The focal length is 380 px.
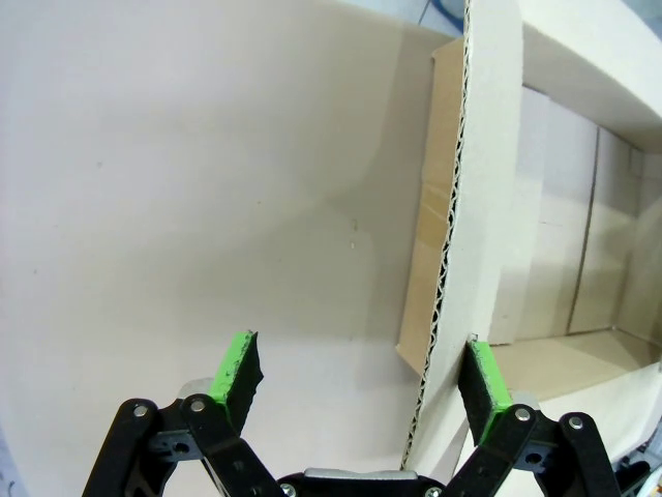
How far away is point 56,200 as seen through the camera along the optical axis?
0.219 m

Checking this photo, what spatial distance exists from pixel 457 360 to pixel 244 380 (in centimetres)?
8.3

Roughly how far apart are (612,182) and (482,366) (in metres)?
0.380

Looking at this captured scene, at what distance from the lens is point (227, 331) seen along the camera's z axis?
272mm

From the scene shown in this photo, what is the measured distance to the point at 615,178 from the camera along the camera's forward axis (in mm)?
350

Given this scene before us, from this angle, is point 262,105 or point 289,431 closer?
point 262,105

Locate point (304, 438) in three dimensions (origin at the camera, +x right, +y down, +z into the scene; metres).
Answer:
(-0.024, 0.166, 0.310)

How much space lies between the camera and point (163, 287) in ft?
0.831

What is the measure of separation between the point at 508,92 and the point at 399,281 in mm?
188

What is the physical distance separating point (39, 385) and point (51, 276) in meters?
0.102

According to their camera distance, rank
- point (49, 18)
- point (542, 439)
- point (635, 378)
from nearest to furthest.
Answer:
1. point (542, 439)
2. point (49, 18)
3. point (635, 378)

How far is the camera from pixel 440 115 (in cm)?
26.7

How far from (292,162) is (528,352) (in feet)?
0.910

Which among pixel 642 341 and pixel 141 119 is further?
pixel 642 341

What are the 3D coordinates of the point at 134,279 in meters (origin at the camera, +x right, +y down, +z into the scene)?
(-0.142, 0.018, 0.246)

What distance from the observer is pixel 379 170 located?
0.278 meters

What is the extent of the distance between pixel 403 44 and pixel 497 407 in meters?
0.267

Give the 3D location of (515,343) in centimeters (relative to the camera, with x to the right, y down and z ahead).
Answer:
(18.5, 9.0, 34.0)

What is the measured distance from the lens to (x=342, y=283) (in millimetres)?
289

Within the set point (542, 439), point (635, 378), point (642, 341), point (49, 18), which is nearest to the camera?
point (542, 439)

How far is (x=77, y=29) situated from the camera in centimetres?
19.5

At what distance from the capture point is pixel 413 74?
26.9 cm

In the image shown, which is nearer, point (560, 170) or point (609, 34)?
point (609, 34)
